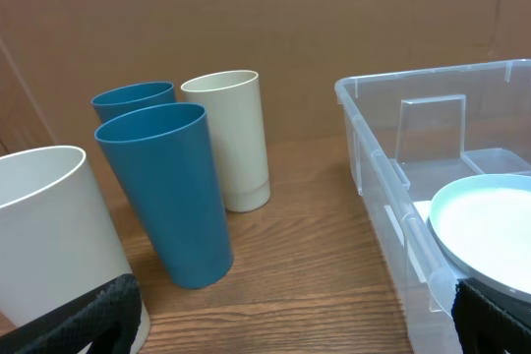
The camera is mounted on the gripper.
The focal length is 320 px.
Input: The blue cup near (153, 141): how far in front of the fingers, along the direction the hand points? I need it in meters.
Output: ~0.148 meters.
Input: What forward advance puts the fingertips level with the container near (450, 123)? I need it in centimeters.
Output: ~36.5 centimeters.
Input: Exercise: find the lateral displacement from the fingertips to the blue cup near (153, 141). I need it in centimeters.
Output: Left by 10.5 centimeters.
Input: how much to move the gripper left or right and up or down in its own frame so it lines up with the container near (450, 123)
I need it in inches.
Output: Right by 8.3 inches and down by 2.2 inches.
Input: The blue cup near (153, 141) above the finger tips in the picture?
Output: Yes.
